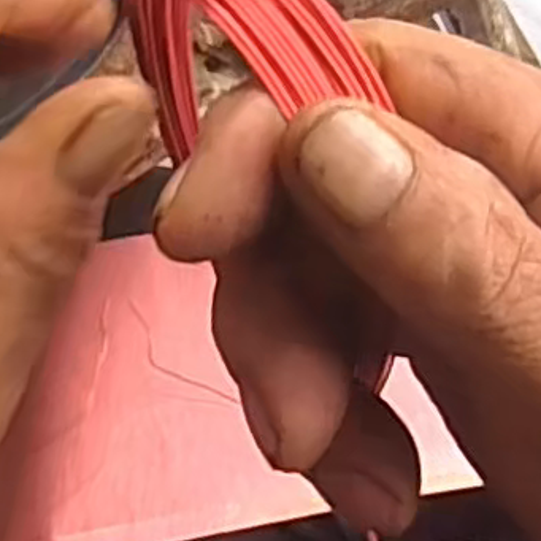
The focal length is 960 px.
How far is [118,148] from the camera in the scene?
167 mm

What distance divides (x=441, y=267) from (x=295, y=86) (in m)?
0.038

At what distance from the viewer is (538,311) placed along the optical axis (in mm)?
145

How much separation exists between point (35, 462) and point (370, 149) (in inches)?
15.60

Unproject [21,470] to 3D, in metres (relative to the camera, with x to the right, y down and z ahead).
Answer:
(-0.118, 0.094, 0.512)

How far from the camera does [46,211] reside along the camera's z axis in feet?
0.547

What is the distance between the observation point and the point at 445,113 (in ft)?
0.509

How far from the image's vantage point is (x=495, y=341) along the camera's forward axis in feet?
0.478

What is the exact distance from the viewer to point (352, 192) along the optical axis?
0.479 feet

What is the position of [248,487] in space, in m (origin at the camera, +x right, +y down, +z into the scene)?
(-0.008, 0.102, 0.486)

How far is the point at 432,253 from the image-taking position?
0.470 ft

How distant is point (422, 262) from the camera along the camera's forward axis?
144 millimetres

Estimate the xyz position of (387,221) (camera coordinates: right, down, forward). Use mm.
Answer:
(18, -7, 146)

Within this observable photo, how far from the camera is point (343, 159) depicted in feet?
0.476
